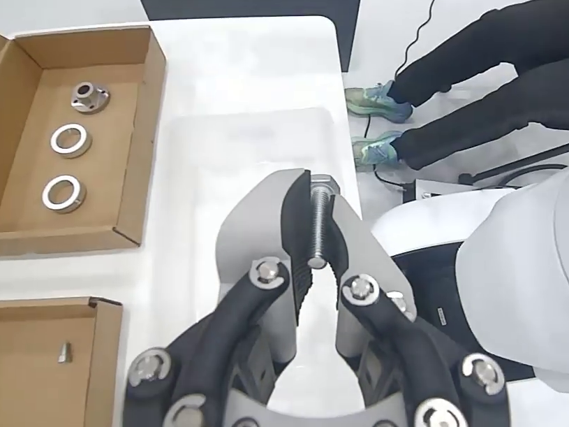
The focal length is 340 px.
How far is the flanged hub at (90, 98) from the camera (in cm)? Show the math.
True size ≈ 4.9 cm
Endpoints: (73, 95), (108, 102)
Size in the image = sqrt((108 - 73)^2 + (102 - 95)^2) = 36 px
Depth = focal length * true size / size in the image = 340 * 4.9 / 36 = 46.3 cm
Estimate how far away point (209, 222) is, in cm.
43.6
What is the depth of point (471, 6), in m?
1.736
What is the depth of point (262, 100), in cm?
51.8
